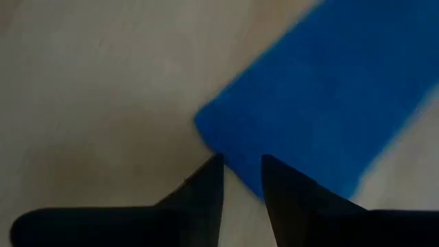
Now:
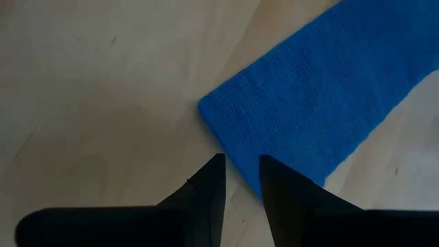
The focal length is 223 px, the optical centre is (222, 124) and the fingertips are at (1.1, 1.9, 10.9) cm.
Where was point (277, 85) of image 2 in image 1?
[285, 81]
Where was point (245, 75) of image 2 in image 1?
[249, 74]
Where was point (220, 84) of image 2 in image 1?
[221, 89]
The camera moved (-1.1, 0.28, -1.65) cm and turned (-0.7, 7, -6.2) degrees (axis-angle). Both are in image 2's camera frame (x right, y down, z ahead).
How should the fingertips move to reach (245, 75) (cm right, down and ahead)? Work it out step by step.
Same point in image 1: (249, 74)
Lens distortion: small
With the camera's turn undone = (249, 74) rotated by (0.7, -7, 6.2) degrees = (227, 73)
Shift in x = 227 - 245 = -18 px
Pixels from centre = 227 - 222 = 5 px
Depth = (focal length · move right - pixels from centre · move ahead) / shift = (223 · (-1.1) - 5 · (-1.65)) / (-18) = (-245.3 - (-8.25)) / (-18) = -237.05 / (-18) = 13.2 cm
Right of the camera = (x - centre x) · depth / focal length = (245 - 222) · 13.2 / 223 = 1.4 cm
Down from the camera = (y - centre y) · depth / focal length = (75 - 124) · 13.2 / 223 = -2.9 cm
Offset = (right, down, depth) - fingertips = (1.4, -2.9, 13.2) - (1.1, 1.9, 10.9) = (0.3, -4.8, 2.3) cm
Is that point where the fingertips would close? no
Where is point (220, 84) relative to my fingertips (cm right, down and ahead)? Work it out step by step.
Same point in image 1: (221, 89)
Lens distortion: small
With the camera's turn undone = (221, 89) rotated by (0.7, -7, 6.2) degrees = (198, 85)
Shift in x = 198 - 220 = -22 px
Pixels from centre = 198 - 222 = -24 px
Depth = (focal length · move right - pixels from centre · move ahead) / shift = (223 · (-1.1) - (-24) · (-1.65)) / (-22) = (-245.3 - 39.6) / (-22) = -284.9 / (-22) = 12.9 cm
Right of the camera = (x - centre x) · depth / focal length = (220 - 222) · 12.9 / 223 = -0.1 cm
Down from the camera = (y - centre y) · depth / focal length = (84 - 124) · 12.9 / 223 = -2.3 cm
Offset = (right, down, depth) - fingertips = (-0.1, -2.3, 12.9) - (1.1, 1.9, 10.9) = (-1.2, -4.2, 2.0) cm
Is that point where the fingertips would close? no
